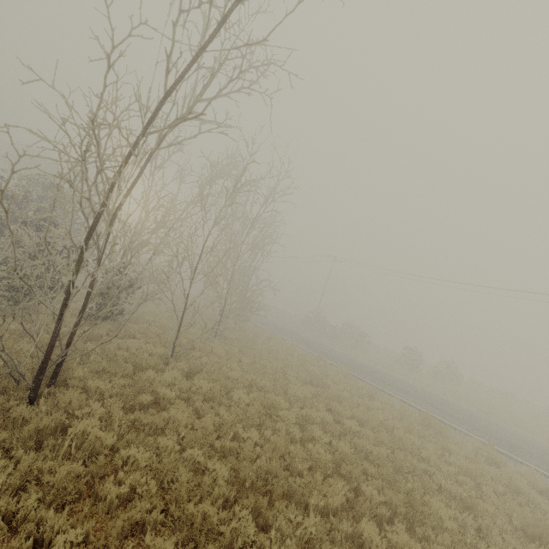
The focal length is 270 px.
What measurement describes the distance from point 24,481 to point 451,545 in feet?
26.9

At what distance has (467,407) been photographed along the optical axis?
21.2 m

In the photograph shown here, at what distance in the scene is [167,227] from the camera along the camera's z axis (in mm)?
15320

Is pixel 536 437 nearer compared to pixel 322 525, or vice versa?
pixel 322 525

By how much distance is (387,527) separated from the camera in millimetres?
5523

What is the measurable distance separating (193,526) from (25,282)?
5299 mm

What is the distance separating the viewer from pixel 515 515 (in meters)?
7.54

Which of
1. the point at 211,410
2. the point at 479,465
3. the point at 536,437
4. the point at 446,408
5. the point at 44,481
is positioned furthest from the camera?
the point at 536,437

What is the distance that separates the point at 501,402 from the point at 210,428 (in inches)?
1319

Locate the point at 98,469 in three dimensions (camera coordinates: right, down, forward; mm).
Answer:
(-3158, 3496, 4918)

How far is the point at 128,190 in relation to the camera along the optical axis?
7129 millimetres

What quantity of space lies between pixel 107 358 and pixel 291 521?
671cm

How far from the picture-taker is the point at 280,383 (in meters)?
12.0

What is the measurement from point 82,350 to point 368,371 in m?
19.2

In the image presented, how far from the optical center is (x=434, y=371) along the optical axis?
32.3 m

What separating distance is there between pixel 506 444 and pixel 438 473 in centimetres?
845

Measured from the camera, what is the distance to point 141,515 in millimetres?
4227

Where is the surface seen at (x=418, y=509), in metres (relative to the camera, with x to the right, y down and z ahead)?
(3.24, 5.31, 6.19)

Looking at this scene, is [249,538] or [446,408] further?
[446,408]

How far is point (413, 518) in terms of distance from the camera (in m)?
6.15

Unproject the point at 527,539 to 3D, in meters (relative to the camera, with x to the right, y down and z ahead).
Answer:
(6.03, 6.34, 6.55)

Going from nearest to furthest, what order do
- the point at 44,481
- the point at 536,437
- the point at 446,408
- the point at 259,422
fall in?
1. the point at 44,481
2. the point at 259,422
3. the point at 446,408
4. the point at 536,437

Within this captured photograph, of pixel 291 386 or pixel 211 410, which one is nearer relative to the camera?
pixel 211 410
